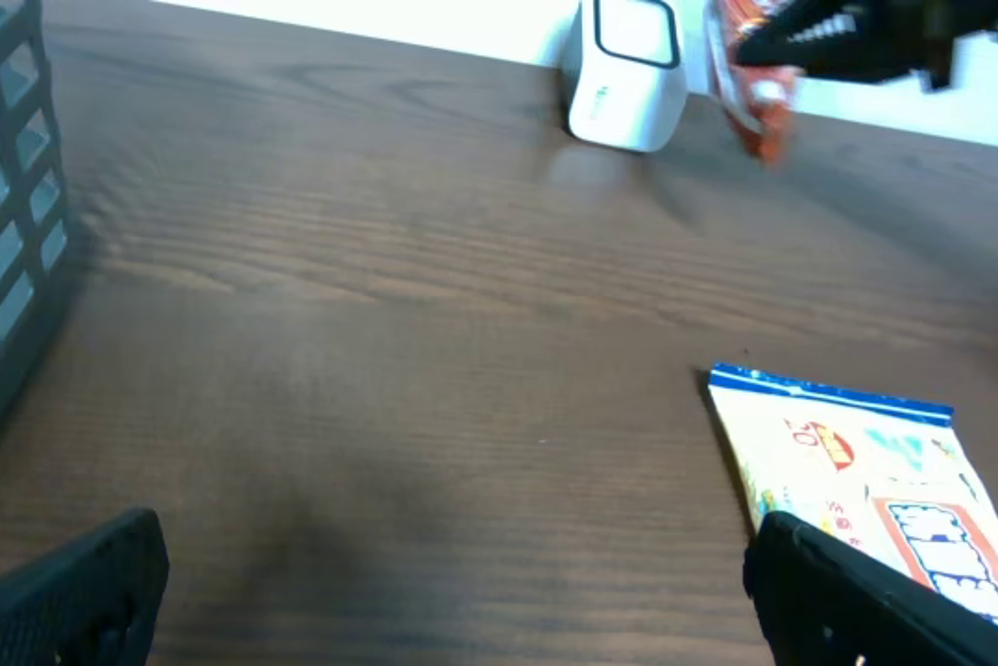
On which side, left or right, of the fingers is the packet at (751,89)?
right
need the TCP aimed at the packet at (751,89), camera frame up or down?
up
In the direction the gripper is pointing, how far off is the packet at (751,89) (meters)?
0.309 m
